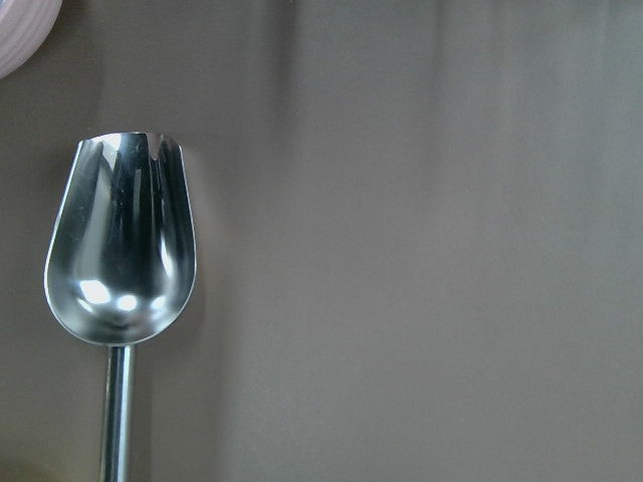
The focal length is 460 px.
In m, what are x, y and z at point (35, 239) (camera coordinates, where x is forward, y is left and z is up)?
(0.340, 0.211, 0.000)

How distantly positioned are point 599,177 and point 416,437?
0.245m

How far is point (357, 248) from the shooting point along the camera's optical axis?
1.152 ft

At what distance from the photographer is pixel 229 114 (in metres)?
0.342

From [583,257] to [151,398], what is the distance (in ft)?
1.140

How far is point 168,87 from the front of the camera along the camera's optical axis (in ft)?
1.112

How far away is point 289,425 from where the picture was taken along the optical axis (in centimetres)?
35.6

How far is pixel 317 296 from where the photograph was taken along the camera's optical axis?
35.2 cm

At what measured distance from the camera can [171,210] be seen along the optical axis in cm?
32.6

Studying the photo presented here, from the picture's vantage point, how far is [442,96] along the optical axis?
0.347m

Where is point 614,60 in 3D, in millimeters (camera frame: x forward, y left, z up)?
(351, -221, 136)

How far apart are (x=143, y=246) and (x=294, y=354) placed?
136 millimetres

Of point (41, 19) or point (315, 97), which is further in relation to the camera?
point (315, 97)

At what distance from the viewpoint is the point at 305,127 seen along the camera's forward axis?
345 mm

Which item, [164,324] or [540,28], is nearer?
[164,324]

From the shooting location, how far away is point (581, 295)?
0.360 metres

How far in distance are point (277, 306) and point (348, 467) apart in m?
0.137

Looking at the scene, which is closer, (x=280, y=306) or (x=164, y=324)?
(x=164, y=324)

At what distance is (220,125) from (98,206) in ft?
0.335

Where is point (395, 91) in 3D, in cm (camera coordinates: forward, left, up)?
(34.6, -5.4, 11.0)

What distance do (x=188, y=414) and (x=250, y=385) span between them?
5.2cm
